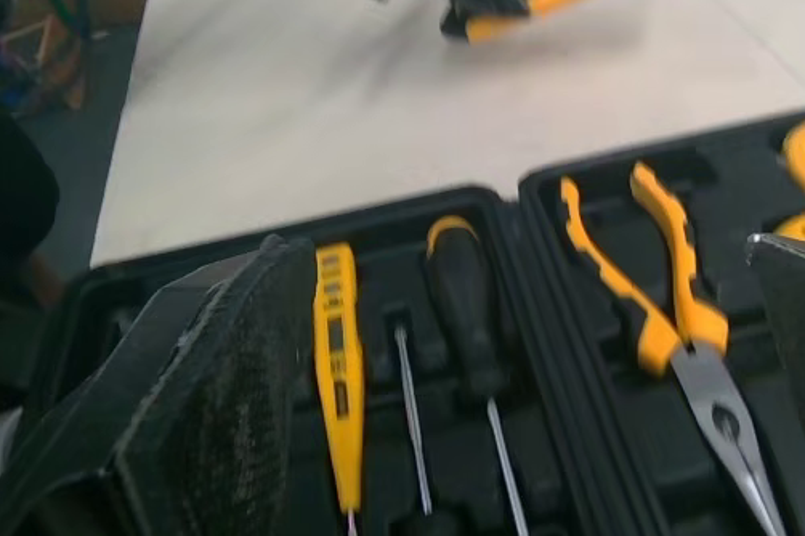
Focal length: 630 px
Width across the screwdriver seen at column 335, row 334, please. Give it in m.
About 0.014 metres, judging by the image.

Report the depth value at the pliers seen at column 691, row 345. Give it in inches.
I'd estimate 8.7 inches.

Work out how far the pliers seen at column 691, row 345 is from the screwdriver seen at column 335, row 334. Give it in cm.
Approximately 13.2 centimetres.

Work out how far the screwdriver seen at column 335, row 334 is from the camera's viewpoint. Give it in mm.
Around 243 millimetres.

